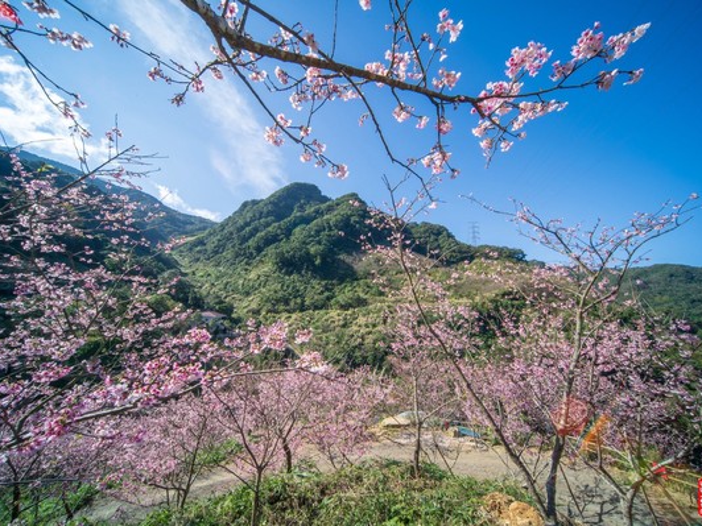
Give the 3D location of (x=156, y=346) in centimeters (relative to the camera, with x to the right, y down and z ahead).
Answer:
(-672, 289, 1000)

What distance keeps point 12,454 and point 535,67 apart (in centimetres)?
576

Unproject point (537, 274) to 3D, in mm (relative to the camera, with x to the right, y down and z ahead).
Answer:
(4957, 331, 7643)

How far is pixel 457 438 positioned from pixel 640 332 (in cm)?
1141

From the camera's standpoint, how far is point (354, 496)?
5.72 metres

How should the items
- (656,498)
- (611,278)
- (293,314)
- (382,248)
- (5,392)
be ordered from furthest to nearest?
1. (293,314)
2. (611,278)
3. (656,498)
4. (382,248)
5. (5,392)

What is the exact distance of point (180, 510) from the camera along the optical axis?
5843 millimetres

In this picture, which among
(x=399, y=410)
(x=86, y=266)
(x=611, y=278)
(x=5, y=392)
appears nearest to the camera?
(x=5, y=392)

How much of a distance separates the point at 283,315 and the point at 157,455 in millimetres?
29587

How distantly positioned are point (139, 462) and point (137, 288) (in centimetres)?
570

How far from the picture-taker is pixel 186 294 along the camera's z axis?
101ft

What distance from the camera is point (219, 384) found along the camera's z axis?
4.63m

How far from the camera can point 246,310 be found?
1628 inches

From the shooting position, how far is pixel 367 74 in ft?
6.78

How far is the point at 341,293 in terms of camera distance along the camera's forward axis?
45.4m

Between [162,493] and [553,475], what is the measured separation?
1217 centimetres

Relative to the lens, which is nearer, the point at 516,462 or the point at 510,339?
the point at 516,462

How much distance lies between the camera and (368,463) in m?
9.09

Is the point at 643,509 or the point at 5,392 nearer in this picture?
the point at 5,392

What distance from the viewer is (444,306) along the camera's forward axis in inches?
349

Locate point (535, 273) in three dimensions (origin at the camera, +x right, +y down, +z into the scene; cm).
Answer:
(512, 31, 801)

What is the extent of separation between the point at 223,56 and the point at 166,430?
11760mm

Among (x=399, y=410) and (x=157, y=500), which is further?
(x=399, y=410)
